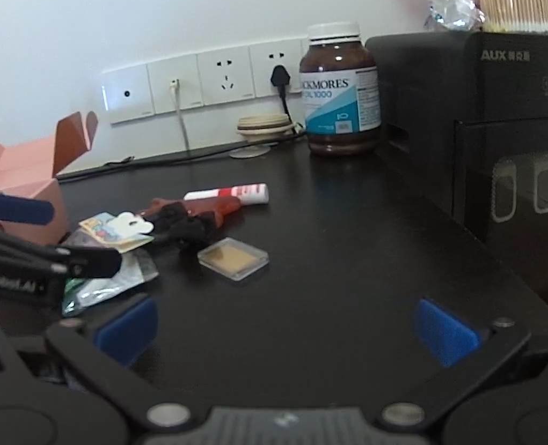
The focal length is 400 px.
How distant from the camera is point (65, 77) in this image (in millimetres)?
594

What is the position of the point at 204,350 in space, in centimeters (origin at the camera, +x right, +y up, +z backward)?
(-3.7, -6.8, -20.0)

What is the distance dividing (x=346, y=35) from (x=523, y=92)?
8.53 inches

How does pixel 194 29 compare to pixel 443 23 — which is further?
pixel 194 29

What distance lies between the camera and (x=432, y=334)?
114mm

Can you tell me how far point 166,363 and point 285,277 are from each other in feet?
0.317

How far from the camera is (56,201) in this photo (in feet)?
1.167

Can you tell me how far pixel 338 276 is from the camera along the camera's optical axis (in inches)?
9.78

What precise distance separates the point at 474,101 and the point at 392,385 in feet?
0.919

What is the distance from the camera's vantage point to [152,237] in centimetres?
29.4

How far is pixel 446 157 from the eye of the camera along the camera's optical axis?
0.379m

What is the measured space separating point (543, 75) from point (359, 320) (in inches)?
12.77

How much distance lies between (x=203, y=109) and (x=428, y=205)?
0.431 m

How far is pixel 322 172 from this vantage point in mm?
440

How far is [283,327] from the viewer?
210mm

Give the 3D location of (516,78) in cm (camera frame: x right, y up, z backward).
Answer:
(23.6, 13.8, -31.7)

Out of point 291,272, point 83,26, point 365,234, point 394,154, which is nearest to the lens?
point 291,272

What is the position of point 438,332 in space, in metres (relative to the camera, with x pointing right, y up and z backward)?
(0.049, -0.034, -0.110)

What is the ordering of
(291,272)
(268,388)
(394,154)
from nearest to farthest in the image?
(268,388), (291,272), (394,154)

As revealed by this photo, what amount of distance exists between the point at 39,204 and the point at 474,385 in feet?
0.975

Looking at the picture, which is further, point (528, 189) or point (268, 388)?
point (528, 189)

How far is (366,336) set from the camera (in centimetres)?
19.4

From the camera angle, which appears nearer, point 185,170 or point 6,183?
point 6,183
